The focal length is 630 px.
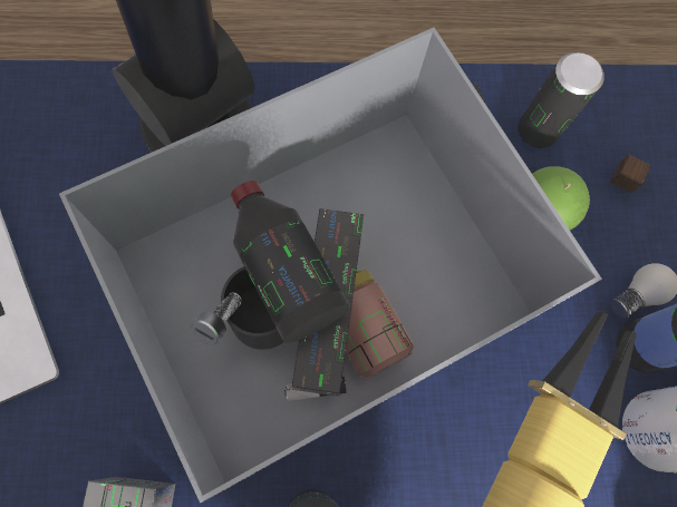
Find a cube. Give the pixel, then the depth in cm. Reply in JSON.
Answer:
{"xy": [630, 174], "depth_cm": 77.1}

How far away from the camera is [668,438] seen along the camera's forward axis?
24.27 inches

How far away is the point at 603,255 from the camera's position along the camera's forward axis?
770 millimetres

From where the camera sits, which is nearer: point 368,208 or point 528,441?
point 528,441

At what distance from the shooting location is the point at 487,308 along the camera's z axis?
0.739 meters

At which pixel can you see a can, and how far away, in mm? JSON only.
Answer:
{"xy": [560, 99], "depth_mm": 702}

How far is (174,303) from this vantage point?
72.0cm

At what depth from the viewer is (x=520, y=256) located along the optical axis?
700 millimetres

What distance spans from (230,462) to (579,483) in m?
0.353

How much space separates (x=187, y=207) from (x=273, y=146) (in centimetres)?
12.4

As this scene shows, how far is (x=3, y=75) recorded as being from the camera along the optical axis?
2.612 feet

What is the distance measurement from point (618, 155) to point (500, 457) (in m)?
0.409

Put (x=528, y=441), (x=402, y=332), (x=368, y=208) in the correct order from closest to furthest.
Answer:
(x=528, y=441)
(x=402, y=332)
(x=368, y=208)

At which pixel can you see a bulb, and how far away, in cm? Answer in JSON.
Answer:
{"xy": [647, 290], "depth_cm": 71.7}

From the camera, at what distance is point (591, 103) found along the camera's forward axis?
0.832 meters

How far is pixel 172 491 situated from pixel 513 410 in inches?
14.90

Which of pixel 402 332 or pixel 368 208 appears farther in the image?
pixel 368 208

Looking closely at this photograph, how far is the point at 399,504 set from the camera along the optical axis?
67.2 cm

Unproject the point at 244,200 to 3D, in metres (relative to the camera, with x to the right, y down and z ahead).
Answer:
(-0.089, -0.051, 0.606)

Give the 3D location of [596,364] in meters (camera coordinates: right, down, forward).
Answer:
(0.296, 0.128, 0.729)
